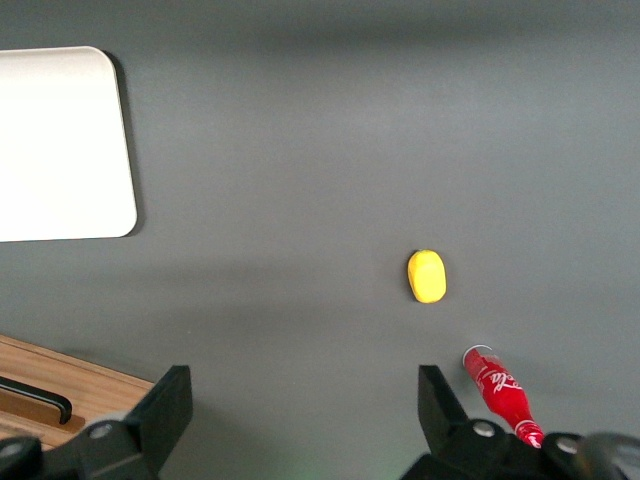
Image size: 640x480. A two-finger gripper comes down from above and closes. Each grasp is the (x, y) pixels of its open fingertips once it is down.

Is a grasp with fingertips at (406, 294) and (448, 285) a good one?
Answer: Yes

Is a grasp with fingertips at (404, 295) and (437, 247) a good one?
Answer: Yes

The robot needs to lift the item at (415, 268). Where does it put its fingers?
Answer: [[401, 279], [448, 269]]

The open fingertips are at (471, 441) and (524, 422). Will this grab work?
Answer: No

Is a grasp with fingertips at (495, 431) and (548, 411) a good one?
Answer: Yes

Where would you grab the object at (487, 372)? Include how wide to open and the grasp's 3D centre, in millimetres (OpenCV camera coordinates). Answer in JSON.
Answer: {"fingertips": [[505, 426], [537, 413]], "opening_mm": 41, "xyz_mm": [235, 215, 456]}

